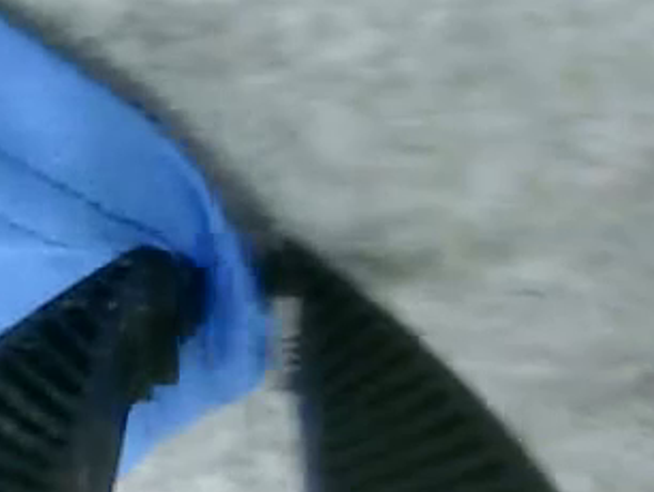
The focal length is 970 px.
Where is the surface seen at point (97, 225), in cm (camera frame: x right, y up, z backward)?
(-3.3, 0.3, -13.9)

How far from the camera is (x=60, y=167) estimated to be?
0.447 feet

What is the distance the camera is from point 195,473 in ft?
0.549

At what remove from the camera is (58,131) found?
13.3 centimetres

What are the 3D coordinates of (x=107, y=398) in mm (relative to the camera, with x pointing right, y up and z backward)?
(-25, -17, -110)

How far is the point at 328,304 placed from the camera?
0.125 metres

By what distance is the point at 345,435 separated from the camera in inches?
3.99

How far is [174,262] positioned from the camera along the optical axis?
0.140 m

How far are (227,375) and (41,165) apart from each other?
0.043m

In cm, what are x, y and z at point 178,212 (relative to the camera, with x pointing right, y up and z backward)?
(-2.1, 0.5, -13.9)

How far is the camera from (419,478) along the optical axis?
0.316 feet

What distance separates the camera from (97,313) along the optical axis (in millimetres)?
119

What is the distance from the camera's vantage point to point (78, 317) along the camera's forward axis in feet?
0.388
